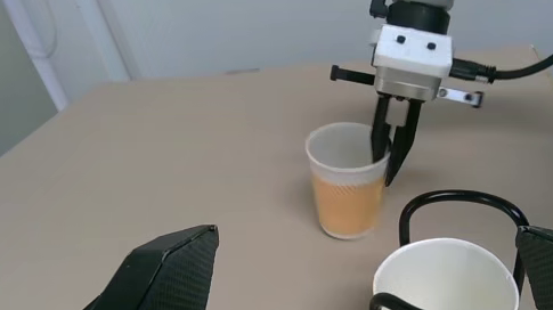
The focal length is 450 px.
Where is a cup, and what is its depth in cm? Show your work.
Pixel: (348, 184)
Endpoints: (341, 123), (362, 237)
Size in the image = √((362 − 341)² + (237 − 123)²) = 116 px
True size ≈ 9.9 cm
Depth = focal length × true size / size in the image = 450 × 9.9 / 116 = 38.4 cm
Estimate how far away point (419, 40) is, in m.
0.29
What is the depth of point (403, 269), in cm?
25.3
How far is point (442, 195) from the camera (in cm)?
22.4
